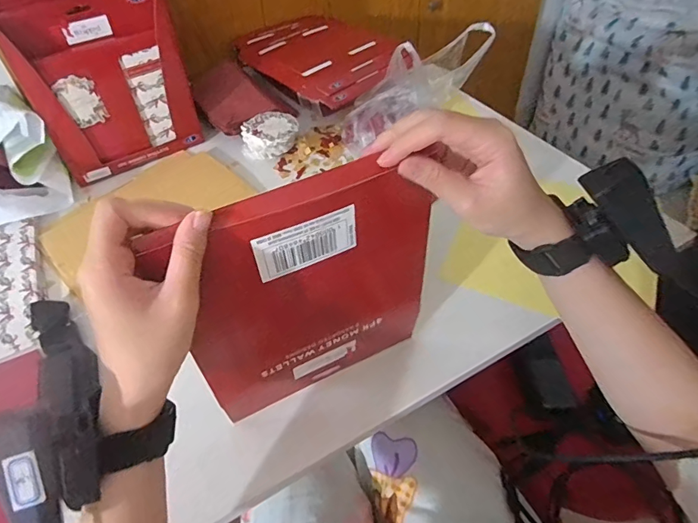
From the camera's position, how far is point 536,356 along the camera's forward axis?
671 mm

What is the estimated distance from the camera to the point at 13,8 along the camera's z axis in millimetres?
479

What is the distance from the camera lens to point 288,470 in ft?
1.37

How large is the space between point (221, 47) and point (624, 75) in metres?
1.09

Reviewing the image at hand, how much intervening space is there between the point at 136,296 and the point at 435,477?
0.40m

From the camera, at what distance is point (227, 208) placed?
25.4 centimetres

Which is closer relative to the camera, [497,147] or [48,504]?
[48,504]

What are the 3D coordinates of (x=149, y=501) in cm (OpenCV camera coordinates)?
(-11.8, 14.0, 26.2)

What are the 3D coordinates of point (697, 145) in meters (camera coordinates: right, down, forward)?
(0.931, -0.317, 1.256)

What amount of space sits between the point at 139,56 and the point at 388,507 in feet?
2.09

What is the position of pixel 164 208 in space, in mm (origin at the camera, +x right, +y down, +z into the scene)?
(-106, -31, 247)

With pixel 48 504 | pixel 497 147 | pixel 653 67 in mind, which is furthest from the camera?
pixel 653 67

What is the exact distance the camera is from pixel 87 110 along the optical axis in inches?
22.49

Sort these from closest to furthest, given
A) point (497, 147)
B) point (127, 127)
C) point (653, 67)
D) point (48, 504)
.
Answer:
point (48, 504) → point (497, 147) → point (127, 127) → point (653, 67)

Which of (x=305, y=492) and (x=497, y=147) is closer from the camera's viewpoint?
(x=497, y=147)

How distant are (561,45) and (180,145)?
1.21 meters

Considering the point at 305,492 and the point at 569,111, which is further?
the point at 569,111

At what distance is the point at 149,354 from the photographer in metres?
0.23

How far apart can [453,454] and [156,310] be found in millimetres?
396

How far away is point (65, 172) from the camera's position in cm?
61.1

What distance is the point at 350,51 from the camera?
2.460ft

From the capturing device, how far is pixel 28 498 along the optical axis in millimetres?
204

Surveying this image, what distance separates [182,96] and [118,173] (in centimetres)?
15.7
